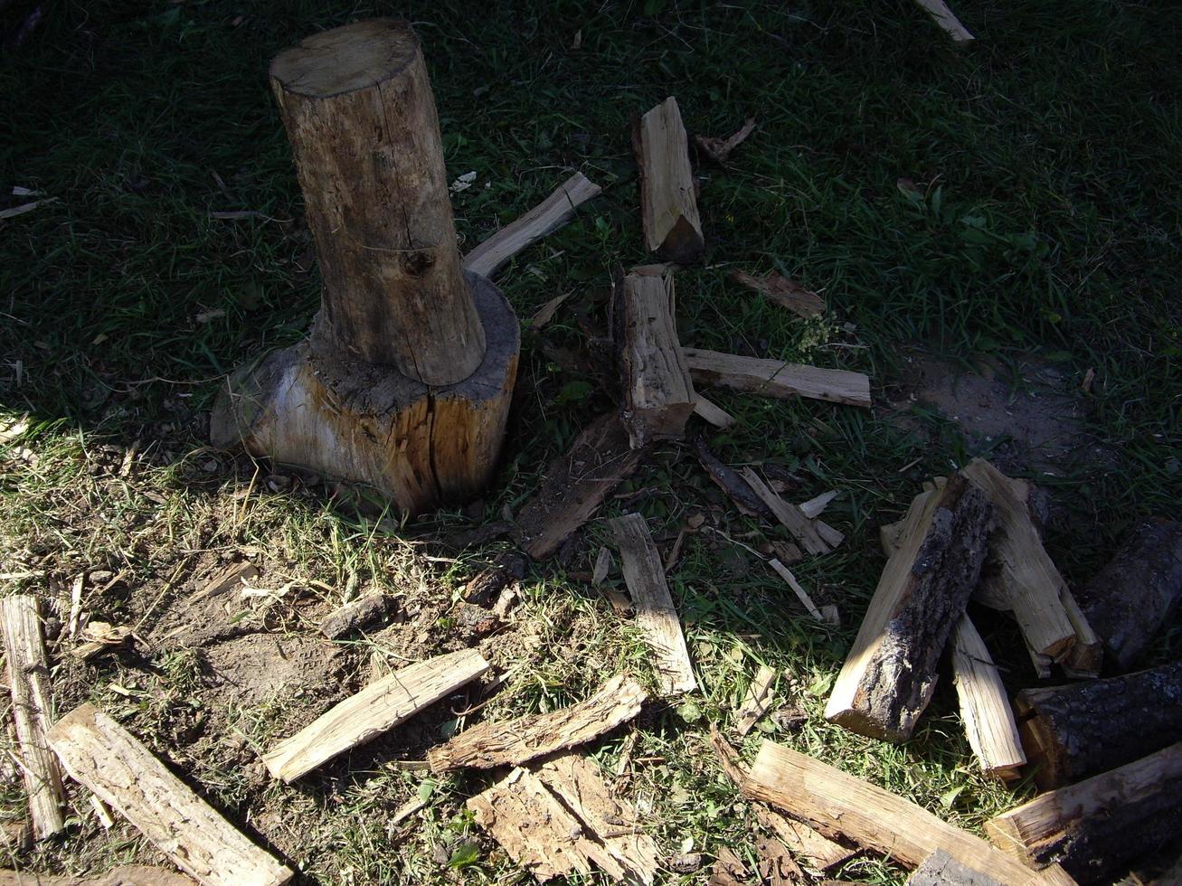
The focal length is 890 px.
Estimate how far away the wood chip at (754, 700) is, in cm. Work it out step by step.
Endpoints: (773, 668), (740, 735)
Physical size ≈ 25.7 cm
Apparent size = sqrt((773 - 740)^2 + (735 - 668)^2) = 75 px
Depth = focal length * physical size / apparent size = 890 * 25.7 / 75 = 305.0 cm
